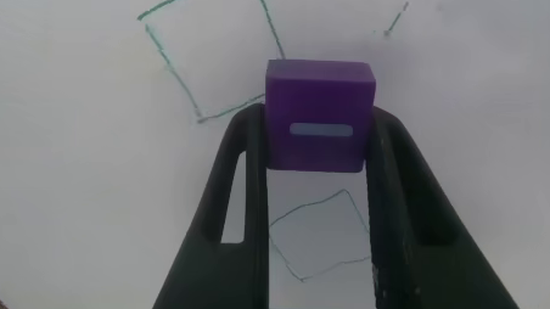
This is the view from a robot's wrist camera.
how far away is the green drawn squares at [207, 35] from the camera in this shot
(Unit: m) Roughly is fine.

About 0.15 meters.

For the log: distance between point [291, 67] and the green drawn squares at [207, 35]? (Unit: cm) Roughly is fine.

About 6 centimeters.

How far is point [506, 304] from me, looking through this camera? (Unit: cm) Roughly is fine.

About 7 centimeters.

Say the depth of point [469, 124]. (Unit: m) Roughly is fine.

About 0.17 meters.

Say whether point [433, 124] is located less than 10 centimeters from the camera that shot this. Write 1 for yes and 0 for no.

0

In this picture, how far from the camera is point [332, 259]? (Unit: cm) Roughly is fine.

About 22 centimeters.

